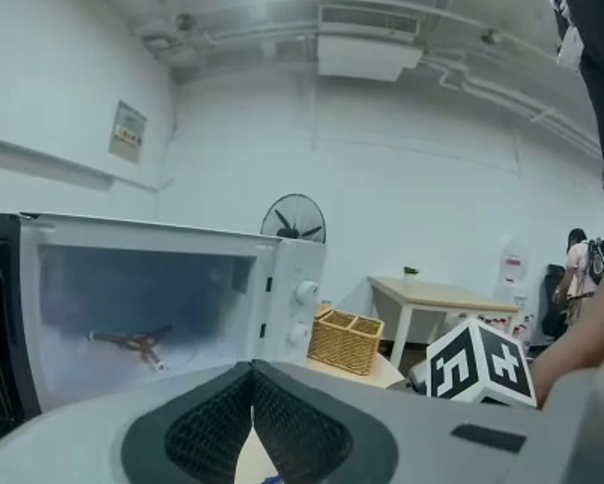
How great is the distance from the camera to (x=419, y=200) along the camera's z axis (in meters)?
2.373

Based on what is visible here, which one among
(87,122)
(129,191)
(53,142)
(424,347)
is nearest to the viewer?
(53,142)

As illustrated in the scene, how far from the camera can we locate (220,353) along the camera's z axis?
0.348m

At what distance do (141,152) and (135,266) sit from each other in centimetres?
230.5

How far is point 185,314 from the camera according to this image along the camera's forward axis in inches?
16.62

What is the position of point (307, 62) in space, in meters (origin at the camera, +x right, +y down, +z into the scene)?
(0.159, -2.038, 2.265)

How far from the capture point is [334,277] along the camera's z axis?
2.369m

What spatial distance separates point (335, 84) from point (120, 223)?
2853 mm

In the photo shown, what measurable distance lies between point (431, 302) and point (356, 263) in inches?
40.55

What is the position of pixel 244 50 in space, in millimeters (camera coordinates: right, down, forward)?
(-545, -2257, 2158)

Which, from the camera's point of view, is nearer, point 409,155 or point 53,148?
point 53,148

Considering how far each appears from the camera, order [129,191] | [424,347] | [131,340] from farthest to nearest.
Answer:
[424,347] → [129,191] → [131,340]

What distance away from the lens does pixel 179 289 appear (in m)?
0.417

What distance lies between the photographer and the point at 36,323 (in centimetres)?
12.0

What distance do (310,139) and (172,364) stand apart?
2.466m

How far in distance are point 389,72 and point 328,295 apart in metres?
2.399

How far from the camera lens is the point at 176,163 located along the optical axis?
234.5cm

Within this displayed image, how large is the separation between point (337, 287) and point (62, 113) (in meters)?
2.914

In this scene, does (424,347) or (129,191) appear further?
(424,347)

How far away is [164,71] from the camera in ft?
6.638

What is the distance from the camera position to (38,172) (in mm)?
917

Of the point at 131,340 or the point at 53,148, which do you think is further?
the point at 53,148

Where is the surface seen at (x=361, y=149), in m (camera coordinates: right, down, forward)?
(0.648, -0.965, 2.369)
